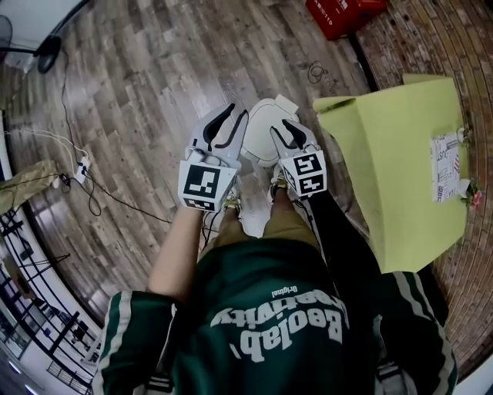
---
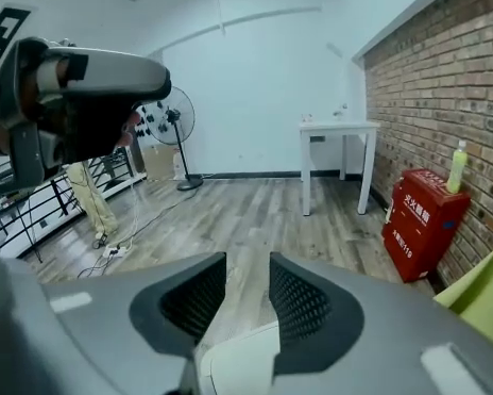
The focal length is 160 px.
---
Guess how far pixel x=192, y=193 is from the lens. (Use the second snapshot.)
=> 6.8 feet or so.
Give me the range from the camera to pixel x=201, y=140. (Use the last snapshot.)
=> Maybe 7.2 feet.
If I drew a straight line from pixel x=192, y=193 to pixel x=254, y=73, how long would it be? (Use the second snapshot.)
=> Just about 5.6 feet.
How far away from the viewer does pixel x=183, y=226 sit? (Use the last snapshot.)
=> Estimated at 4.7 feet.
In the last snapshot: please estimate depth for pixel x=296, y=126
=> Close to 5.7 feet.
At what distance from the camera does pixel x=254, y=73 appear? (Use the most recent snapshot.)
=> Looks like 5.1 feet.
